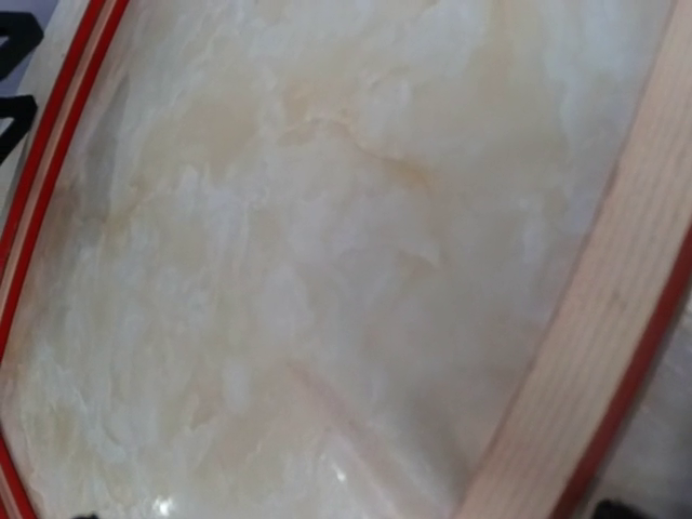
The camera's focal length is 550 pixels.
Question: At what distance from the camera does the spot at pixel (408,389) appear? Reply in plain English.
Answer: 13.0 cm or so.

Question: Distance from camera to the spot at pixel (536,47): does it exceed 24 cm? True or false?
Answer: false

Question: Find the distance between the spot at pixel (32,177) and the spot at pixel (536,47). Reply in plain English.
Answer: I get 31.0 cm.

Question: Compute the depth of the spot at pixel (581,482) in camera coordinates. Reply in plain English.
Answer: Approximately 9.7 cm.

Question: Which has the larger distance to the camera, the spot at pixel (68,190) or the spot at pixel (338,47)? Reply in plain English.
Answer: The spot at pixel (68,190) lies farther out.

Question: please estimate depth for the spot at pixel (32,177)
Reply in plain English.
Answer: That's 31.9 cm.

